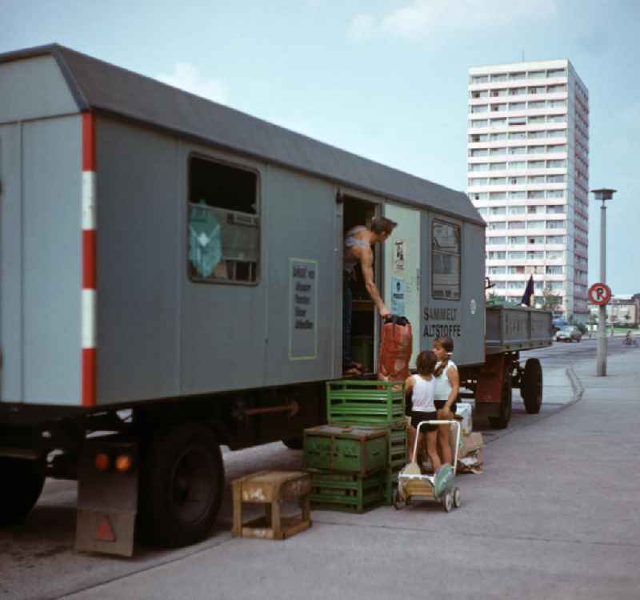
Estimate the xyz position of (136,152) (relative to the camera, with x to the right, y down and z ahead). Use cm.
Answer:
(-126, -101, 643)

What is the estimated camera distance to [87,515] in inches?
260

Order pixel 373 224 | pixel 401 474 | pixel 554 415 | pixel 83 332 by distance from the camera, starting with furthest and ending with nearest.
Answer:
1. pixel 554 415
2. pixel 373 224
3. pixel 401 474
4. pixel 83 332

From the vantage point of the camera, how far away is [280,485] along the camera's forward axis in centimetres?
704

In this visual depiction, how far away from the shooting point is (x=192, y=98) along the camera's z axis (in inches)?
287

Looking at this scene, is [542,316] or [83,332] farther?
[542,316]

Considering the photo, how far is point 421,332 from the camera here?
11.3 m

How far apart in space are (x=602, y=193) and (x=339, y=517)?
72.9 feet

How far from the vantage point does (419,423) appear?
29.3 feet

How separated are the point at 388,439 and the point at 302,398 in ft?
3.16

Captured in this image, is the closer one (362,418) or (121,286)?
(121,286)

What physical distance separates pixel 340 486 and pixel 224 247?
241cm

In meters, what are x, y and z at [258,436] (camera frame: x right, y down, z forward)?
(-0.55, 1.22, 8.31)

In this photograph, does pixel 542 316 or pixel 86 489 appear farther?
pixel 542 316

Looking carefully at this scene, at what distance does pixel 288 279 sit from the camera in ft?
27.4

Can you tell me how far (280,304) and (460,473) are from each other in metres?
3.41

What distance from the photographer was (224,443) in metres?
7.72

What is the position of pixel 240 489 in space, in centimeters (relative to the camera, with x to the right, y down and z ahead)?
(-61, 144, 715)

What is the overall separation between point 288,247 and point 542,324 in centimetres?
1075

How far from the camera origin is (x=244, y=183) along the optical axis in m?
7.68

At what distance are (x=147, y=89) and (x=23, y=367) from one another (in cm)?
219

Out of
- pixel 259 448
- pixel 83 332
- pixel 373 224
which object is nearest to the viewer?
pixel 83 332

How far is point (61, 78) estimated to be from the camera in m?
6.08
